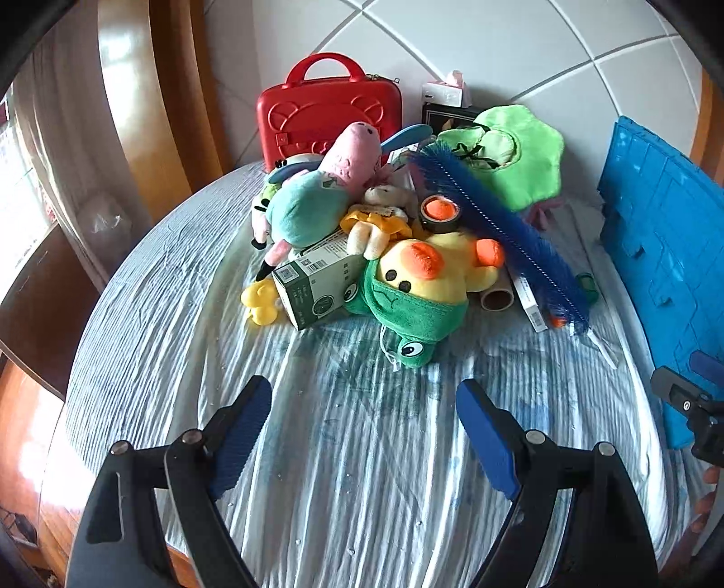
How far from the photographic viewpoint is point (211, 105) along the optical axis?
563 mm

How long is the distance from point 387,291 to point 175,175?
816 mm

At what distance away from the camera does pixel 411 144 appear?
371 millimetres

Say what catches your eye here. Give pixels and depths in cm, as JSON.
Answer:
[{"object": "long blue bottle brush", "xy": [498, 235], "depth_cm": 30.2}, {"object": "pink pig plush", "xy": [335, 181], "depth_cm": 31.7}, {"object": "green towel", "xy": [521, 149], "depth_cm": 27.7}, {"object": "yellow duck plush", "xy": [430, 276], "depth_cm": 27.5}, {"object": "red carry case", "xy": [331, 109], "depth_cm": 42.1}, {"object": "blue-white cloth", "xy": [344, 452], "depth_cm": 25.5}]

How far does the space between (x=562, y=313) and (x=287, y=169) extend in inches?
17.52

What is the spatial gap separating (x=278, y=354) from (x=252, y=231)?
0.904ft

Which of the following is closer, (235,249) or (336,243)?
(336,243)

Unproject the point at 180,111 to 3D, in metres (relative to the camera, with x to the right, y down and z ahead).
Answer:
(-0.531, -0.567, 0.539)

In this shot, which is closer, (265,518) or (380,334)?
(265,518)

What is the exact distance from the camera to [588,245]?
45.1 centimetres

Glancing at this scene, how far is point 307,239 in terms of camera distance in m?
0.321

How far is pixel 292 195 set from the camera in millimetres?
299

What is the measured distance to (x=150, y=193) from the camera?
0.706m

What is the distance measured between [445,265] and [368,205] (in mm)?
121

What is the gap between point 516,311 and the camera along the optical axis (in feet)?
1.165

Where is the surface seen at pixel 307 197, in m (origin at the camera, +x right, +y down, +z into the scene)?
(-0.061, -0.122, 0.301)

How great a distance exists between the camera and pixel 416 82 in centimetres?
50.9

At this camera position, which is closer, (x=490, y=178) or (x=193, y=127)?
(x=490, y=178)
